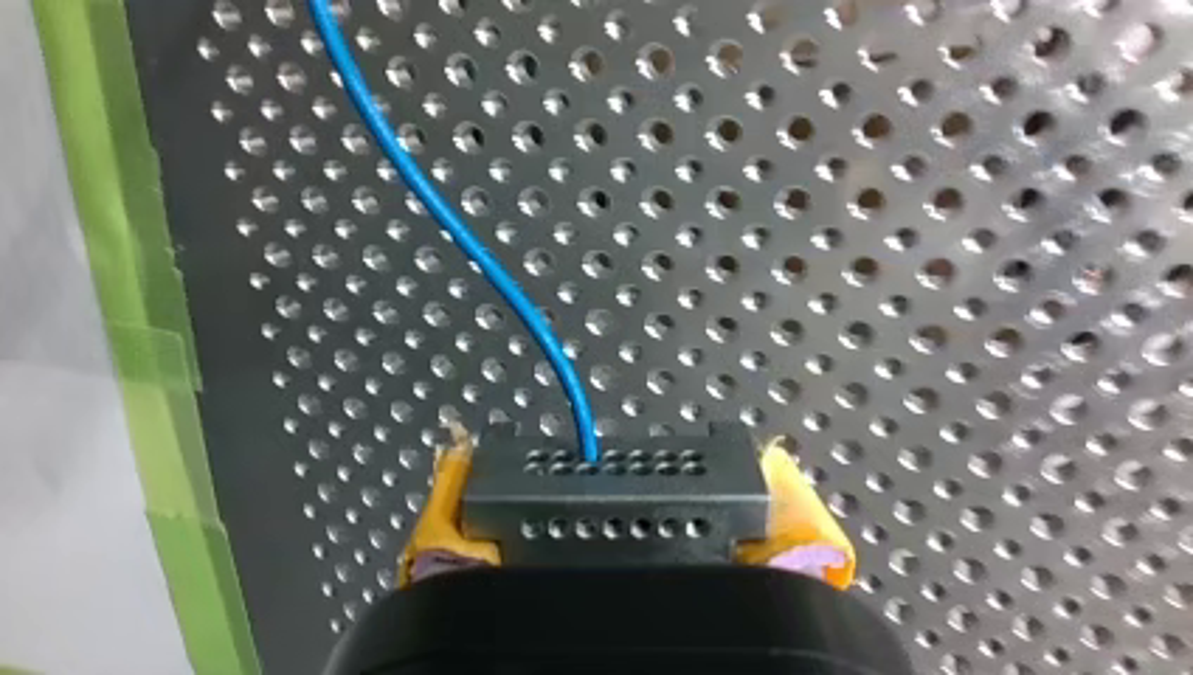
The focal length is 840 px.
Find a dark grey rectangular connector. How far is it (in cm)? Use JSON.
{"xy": [651, 507], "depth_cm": 11.1}
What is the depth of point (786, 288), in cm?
25.5
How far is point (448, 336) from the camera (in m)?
0.298
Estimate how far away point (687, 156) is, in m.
0.248
